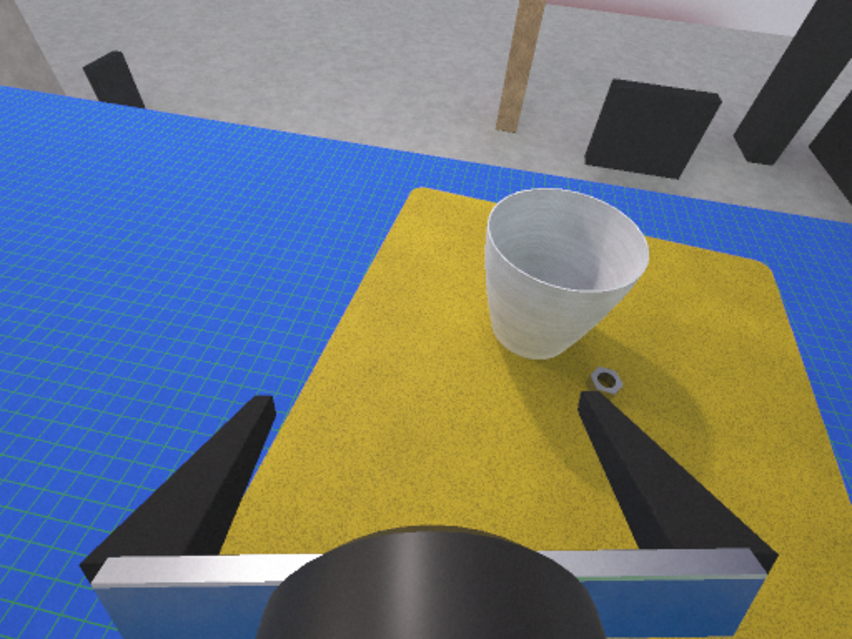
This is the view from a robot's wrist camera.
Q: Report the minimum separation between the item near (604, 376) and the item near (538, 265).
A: About 0.9 inches.
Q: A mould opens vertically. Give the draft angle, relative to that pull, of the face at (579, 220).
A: About 8°.
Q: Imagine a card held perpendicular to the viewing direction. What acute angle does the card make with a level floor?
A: About 40°.
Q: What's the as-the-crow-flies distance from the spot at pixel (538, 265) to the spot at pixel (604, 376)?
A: About 3.7 inches.
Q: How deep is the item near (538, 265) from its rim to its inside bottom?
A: About 3.4 inches.
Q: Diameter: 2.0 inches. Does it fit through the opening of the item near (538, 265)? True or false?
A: True.
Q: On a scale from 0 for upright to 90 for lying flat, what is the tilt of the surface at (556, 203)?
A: About 6°.
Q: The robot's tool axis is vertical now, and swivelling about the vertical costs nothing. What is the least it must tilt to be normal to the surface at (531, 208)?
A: About 83°.
